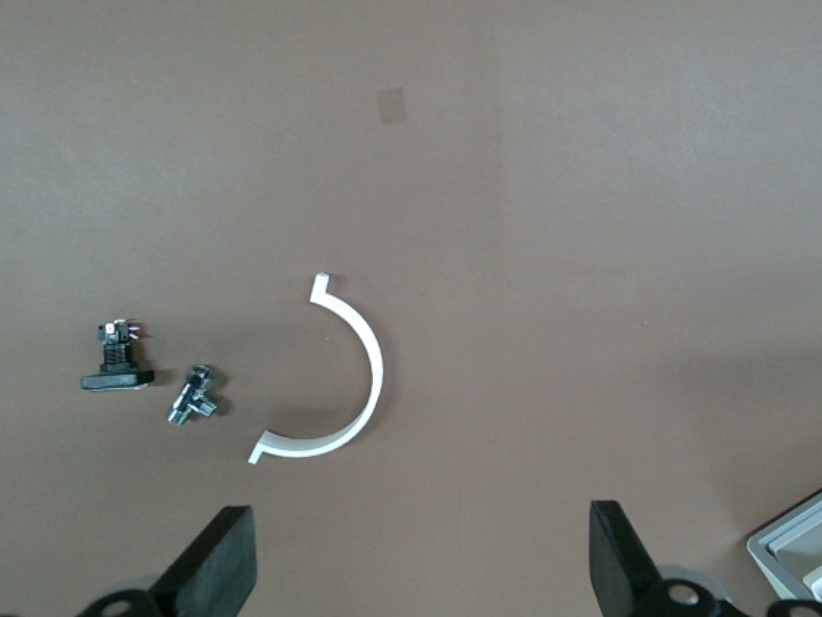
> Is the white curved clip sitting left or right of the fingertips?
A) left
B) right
A
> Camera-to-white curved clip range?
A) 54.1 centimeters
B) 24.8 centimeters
A
